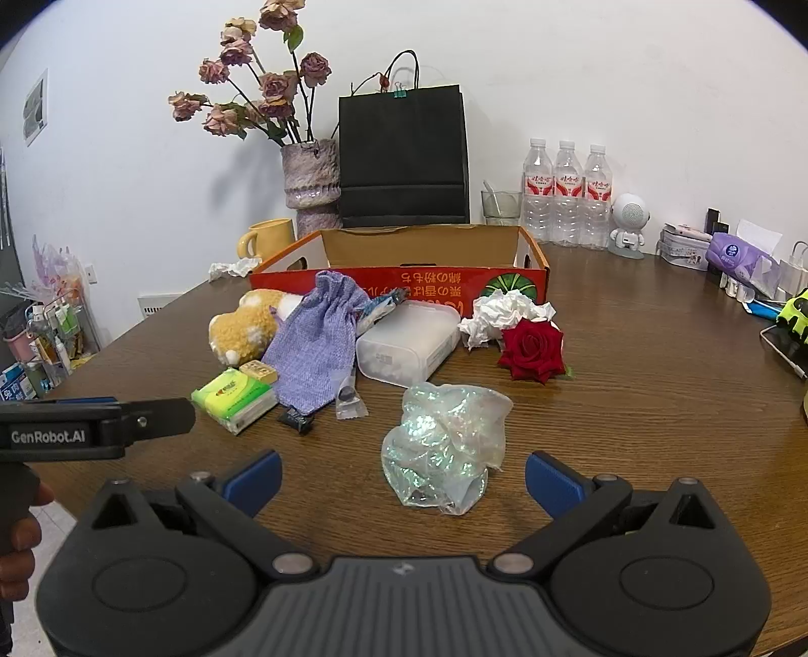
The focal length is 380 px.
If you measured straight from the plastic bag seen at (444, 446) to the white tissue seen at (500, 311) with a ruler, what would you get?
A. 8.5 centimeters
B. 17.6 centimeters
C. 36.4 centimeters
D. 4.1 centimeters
B

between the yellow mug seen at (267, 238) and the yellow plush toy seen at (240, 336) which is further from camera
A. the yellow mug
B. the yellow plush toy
A

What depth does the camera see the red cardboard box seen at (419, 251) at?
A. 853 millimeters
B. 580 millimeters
B

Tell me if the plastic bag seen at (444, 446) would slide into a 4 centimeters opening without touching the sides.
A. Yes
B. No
B

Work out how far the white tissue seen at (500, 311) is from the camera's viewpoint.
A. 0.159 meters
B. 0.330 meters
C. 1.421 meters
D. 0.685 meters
B

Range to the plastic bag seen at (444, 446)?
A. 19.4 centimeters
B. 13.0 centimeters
A

